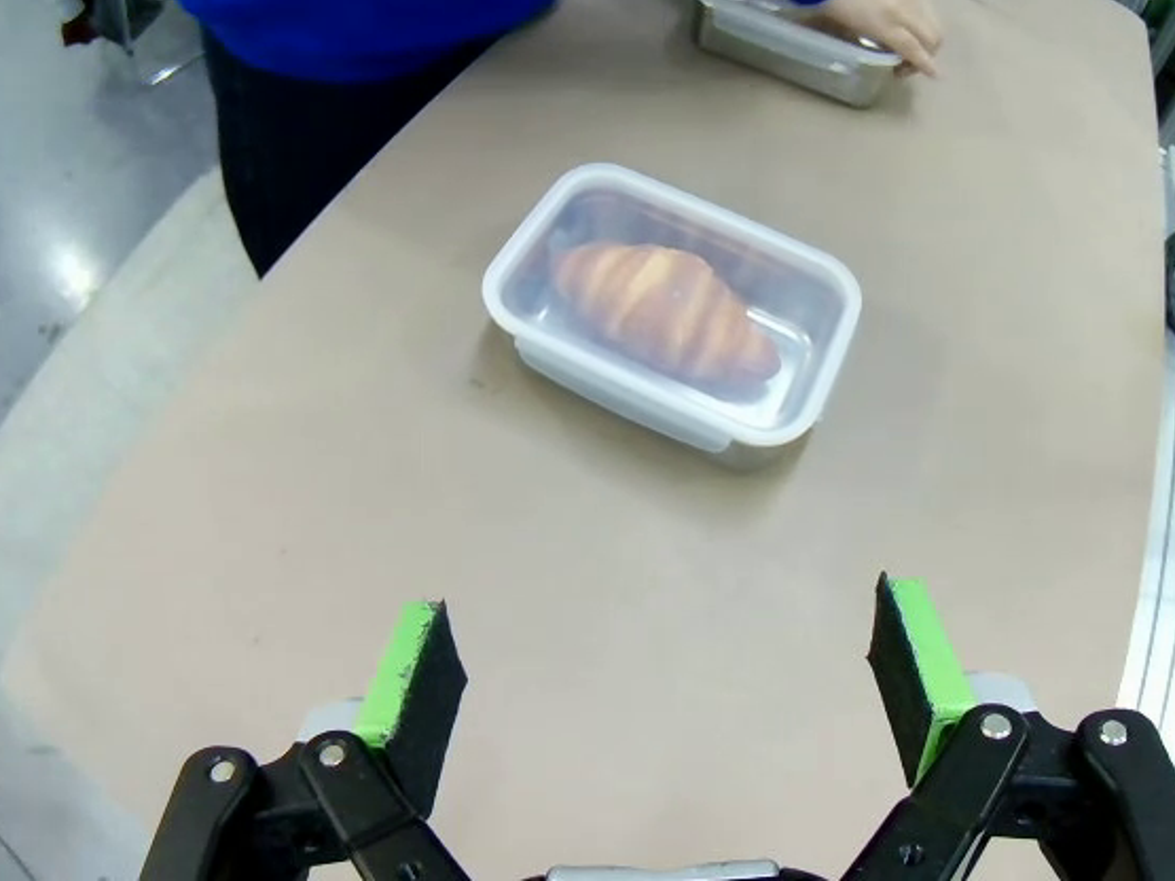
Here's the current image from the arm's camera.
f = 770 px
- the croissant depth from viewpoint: 43.0 cm.
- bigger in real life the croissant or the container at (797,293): The container.
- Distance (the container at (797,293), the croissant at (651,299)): 8.8 cm.
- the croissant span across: 6.9 cm.
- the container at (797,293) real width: 13.5 cm.
